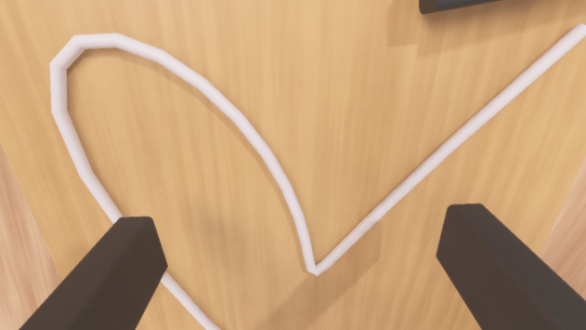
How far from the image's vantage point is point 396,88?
0.10m

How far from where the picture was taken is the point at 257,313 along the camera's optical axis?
0.501 ft

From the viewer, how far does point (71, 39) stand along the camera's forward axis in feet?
0.31

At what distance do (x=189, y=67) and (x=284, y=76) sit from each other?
0.03m

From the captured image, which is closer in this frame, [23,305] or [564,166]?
[564,166]

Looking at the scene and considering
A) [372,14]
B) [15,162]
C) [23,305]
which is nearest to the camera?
[372,14]

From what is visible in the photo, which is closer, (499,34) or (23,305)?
(499,34)

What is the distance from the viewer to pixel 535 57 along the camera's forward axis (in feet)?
0.33

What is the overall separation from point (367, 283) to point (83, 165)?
14.0 cm

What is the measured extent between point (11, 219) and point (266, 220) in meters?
0.11

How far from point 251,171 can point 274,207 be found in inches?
0.79

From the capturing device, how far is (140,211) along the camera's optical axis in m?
0.12

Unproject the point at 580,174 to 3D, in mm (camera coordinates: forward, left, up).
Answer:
(121, -124, -4)

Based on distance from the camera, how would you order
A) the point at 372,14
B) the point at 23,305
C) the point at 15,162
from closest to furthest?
the point at 372,14
the point at 15,162
the point at 23,305

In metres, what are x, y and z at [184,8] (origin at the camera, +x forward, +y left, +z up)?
(0.093, 0.036, 0.051)

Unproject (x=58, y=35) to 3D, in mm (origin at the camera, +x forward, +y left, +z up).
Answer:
(96, 79, 44)

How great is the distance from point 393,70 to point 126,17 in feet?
0.31

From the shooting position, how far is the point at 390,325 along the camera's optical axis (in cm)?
15.8

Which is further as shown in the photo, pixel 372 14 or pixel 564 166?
pixel 564 166

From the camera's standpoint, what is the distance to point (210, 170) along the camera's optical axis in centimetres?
11.7

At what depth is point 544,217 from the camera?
129 millimetres

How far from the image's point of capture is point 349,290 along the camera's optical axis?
14.7 centimetres
